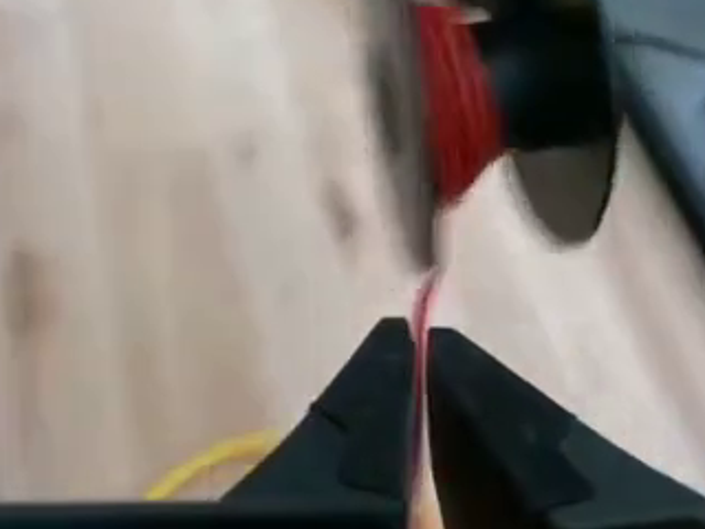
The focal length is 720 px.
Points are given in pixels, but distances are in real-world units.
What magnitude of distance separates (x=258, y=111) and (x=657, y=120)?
256mm

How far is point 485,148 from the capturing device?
5.10 inches

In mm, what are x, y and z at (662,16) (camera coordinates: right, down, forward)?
(1140, -914, 2575)

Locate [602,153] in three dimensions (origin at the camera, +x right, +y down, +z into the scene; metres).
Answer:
(0.043, -0.019, 0.122)

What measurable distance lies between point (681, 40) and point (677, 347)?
2589mm

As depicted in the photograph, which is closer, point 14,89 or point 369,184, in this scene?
point 14,89

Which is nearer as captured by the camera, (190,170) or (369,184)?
(190,170)

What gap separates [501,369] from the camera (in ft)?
0.29

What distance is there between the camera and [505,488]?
68 millimetres

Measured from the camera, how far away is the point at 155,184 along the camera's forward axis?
0.811 ft

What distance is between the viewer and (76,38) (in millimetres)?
263

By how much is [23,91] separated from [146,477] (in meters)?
0.14

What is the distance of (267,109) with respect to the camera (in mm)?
293

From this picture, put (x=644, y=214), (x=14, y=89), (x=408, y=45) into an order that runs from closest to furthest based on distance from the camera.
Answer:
(x=408, y=45), (x=14, y=89), (x=644, y=214)

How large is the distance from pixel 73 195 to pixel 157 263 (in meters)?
0.04

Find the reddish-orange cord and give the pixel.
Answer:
(421, 298)

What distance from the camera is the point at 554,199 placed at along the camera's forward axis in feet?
0.48

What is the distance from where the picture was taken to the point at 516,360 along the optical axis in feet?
0.94
